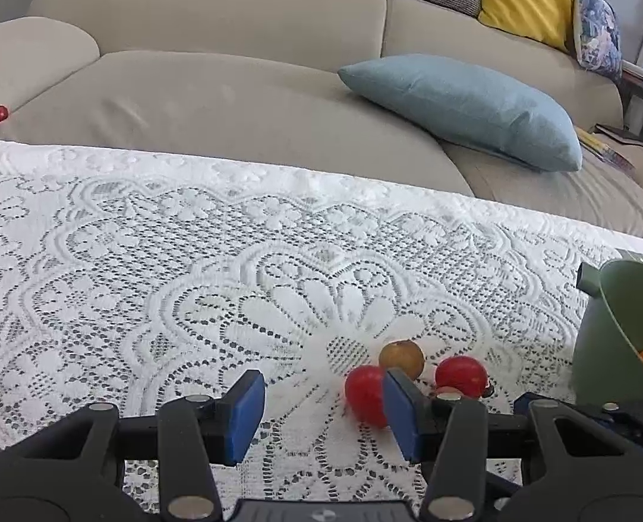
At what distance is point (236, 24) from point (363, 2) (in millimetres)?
354

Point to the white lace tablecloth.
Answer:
[83,293]

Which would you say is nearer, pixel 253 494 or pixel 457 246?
pixel 253 494

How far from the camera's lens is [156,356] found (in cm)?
23.4

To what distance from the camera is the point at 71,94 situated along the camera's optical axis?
57.9 cm

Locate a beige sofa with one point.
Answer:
(232, 56)

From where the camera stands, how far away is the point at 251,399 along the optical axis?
124mm

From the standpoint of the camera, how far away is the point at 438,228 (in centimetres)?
44.4

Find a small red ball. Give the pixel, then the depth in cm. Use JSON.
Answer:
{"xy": [0, 113], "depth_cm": 51.7}

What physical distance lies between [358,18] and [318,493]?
118.1 cm

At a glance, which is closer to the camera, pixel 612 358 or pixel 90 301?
pixel 612 358

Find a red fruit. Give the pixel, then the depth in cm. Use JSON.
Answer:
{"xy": [365, 400], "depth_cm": 21.9}

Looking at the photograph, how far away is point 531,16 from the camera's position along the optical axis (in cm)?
114.2

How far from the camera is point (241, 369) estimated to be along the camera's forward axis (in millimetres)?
244

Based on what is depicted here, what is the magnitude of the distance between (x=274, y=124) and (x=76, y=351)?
44.7 cm

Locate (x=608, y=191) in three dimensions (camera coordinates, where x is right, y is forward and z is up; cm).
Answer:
(59.6, 77.4, 14.9)

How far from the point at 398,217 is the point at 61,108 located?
49.5 cm

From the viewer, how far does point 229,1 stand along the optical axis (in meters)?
0.99

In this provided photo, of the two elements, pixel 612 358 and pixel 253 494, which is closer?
pixel 253 494

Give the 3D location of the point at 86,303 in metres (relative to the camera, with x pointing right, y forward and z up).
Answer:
(-0.150, 0.254, -0.026)

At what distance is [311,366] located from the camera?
25.6cm
